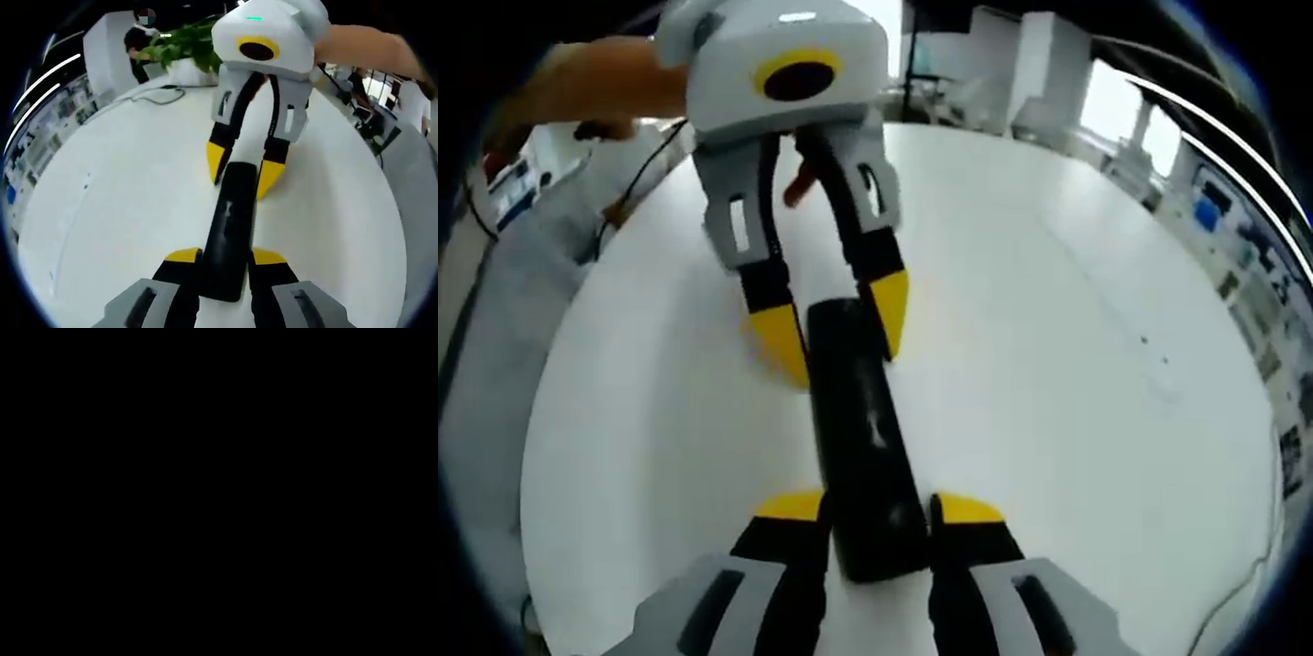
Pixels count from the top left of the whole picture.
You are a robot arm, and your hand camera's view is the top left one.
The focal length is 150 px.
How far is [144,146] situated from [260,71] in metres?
0.234

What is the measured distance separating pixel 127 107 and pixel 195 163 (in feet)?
1.624

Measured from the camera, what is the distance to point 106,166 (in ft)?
0.692

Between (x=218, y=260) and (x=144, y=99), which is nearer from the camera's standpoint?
(x=218, y=260)

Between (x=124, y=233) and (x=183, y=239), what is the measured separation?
0.078 m

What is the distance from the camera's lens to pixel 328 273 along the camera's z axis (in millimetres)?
100

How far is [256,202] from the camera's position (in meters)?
0.164

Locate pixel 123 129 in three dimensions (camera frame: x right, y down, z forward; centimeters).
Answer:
(-27.7, -12.5, 30.2)

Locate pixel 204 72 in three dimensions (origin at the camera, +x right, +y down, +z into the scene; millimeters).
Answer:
(-82, -386, 436)

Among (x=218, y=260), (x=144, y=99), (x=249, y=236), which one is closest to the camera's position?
(x=218, y=260)

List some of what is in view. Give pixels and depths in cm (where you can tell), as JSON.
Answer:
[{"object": "long black remote control", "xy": [229, 232], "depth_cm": 11.7}, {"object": "cable", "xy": [161, 103]}, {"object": "potted green plant", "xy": [179, 48]}, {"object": "bare forearm", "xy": [372, 48]}, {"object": "round white counter", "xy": [116, 205], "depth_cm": 15.8}]

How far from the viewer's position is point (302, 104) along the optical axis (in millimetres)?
106

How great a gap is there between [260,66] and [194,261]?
15.5cm

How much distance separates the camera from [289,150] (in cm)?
22.6

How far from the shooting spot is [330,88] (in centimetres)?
251.3

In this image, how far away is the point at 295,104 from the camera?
108 mm

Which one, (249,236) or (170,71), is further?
(170,71)

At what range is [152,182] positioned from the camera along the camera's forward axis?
0.605 ft
